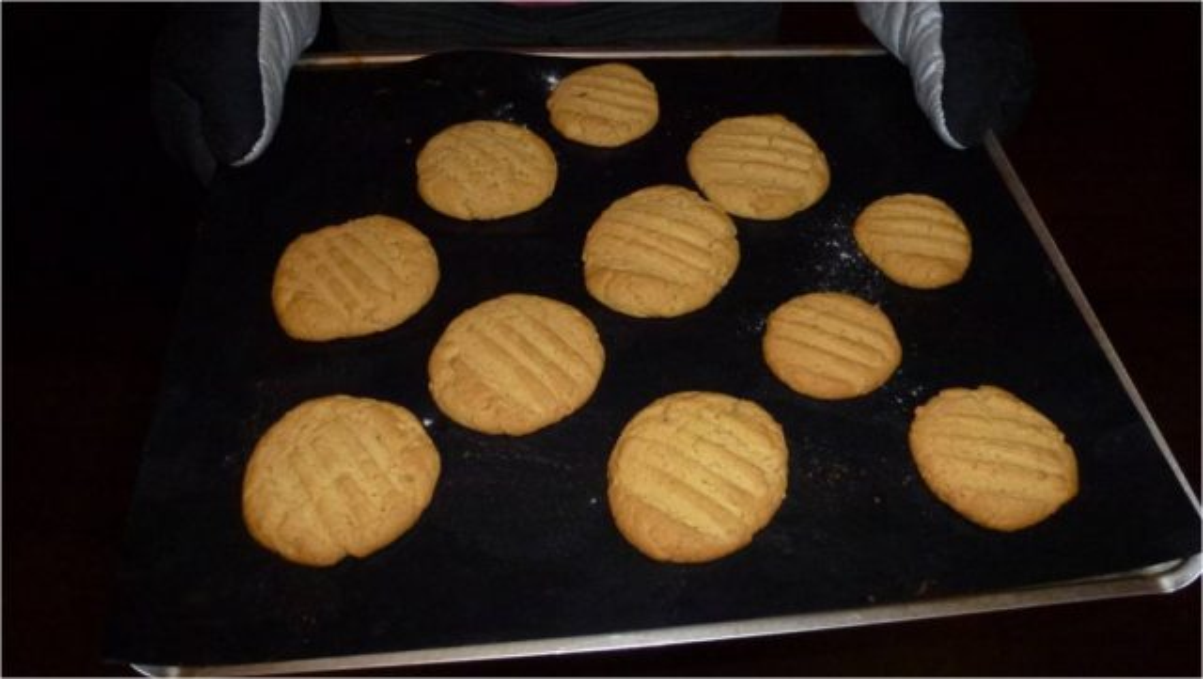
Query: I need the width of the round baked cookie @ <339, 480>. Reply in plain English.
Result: Just about 0.075 meters.
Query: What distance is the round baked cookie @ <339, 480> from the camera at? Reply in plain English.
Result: The depth is 0.489 meters.
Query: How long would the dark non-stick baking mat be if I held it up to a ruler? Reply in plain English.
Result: Roughly 0.365 meters at its longest.
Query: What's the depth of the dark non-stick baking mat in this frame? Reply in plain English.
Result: Approximately 0.487 meters.
